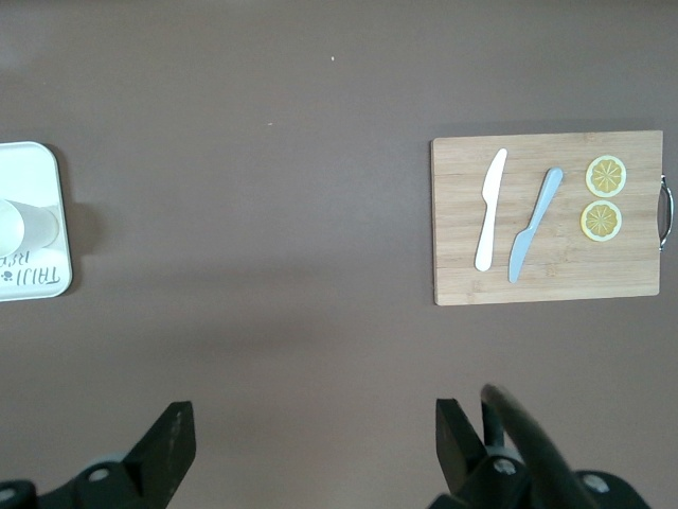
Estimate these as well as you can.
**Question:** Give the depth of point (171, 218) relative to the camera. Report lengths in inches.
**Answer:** 23.1 inches.

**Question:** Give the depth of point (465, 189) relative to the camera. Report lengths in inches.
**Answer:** 22.8 inches.

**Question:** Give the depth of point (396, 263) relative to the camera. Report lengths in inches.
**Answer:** 23.5 inches.

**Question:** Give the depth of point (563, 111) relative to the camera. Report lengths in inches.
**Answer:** 23.1 inches.

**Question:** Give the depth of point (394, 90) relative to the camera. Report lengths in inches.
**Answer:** 22.8 inches.

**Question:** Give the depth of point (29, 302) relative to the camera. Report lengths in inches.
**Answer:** 23.3 inches.

